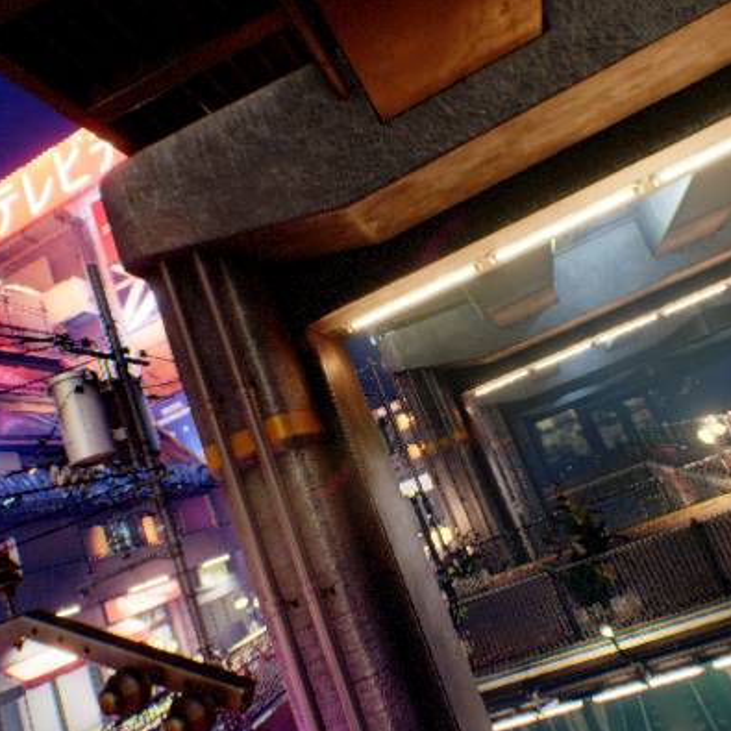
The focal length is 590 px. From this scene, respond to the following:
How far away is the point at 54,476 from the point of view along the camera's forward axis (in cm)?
1131

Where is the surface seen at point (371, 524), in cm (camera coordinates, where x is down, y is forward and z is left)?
(224, 825, -8)

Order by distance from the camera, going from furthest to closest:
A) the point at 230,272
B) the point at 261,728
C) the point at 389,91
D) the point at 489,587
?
the point at 489,587 > the point at 261,728 > the point at 230,272 > the point at 389,91

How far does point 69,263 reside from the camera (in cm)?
3838

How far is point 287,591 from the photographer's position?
768 cm

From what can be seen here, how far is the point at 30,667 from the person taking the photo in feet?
55.6

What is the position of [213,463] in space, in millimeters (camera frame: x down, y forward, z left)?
(1350, 8123, 2072)

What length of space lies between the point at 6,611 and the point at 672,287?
74.6 ft

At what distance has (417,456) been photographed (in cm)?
5598

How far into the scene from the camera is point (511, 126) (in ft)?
22.9

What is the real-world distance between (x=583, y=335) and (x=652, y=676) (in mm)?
12241

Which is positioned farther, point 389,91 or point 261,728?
point 261,728

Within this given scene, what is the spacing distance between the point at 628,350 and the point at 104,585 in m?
34.0

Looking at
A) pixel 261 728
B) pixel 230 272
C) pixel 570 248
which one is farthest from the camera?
pixel 570 248

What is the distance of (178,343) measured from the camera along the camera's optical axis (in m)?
8.53

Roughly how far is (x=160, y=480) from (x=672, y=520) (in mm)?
14069

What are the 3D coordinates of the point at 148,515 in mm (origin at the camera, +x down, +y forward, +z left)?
(6341, 25031, 9112)

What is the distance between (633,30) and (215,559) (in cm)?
2504

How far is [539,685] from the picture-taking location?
35.3 feet

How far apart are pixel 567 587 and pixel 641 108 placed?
7944 mm

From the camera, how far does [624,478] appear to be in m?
42.9

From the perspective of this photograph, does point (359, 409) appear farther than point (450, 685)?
Yes

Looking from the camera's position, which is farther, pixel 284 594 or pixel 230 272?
pixel 230 272
